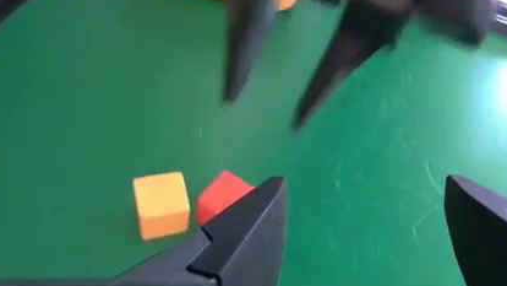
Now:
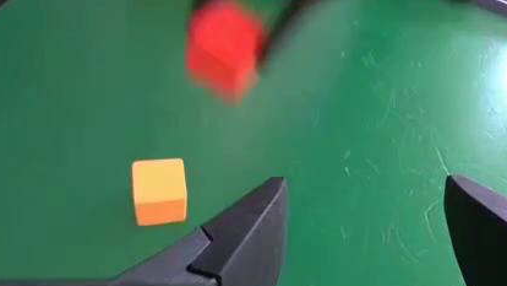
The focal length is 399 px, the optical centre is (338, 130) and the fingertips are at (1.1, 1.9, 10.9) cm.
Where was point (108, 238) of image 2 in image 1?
[108, 246]
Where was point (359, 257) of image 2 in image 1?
[349, 269]
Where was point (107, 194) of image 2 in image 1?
[107, 204]
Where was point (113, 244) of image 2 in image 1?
[112, 252]
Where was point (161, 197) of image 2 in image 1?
[164, 210]
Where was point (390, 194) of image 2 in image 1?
[378, 208]
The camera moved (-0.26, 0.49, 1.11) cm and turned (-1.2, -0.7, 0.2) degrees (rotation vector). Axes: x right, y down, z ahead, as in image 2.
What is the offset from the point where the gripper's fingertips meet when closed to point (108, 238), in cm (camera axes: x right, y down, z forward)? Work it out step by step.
Same point in image 1: (108, 246)
Lens distortion: small
With the camera's turn undone = (108, 246) rotated by (1.2, 0.7, -0.2) degrees = (116, 237)
Disparity in x = 116 - 108 = 8 px, too small to triangulate
Depth ≈ 23.9 cm
Right of the camera ≈ -14.0 cm
Down from the camera ≈ 6.5 cm
From the fingertips = (right, down, depth) - fingertips = (-14.0, 6.5, 23.9) - (1.1, 1.9, 10.9) = (-15.1, 4.6, 13.0) cm
Is that point where the fingertips would close? no
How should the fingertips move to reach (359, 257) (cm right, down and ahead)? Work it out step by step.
Same point in image 1: (349, 269)
Lens distortion: small
With the camera's turn undone = (349, 269) rotated by (1.2, 0.7, -0.2) degrees = (354, 260)
Disparity in x = 354 - 359 = -5 px, too small to triangulate
Depth ≈ 28.0 cm
Right of the camera = (x - centre x) × depth / focal length = (359 - 338) × 28.0 / 399 = 1.5 cm
Down from the camera = (y - centre y) × depth / focal length = (257 - 130) × 28.0 / 399 = 8.9 cm
From the fingertips = (right, down, depth) - fingertips = (1.5, 8.9, 28.0) - (1.1, 1.9, 10.9) = (0.4, 7.0, 17.1) cm
Is that point where the fingertips would close? no
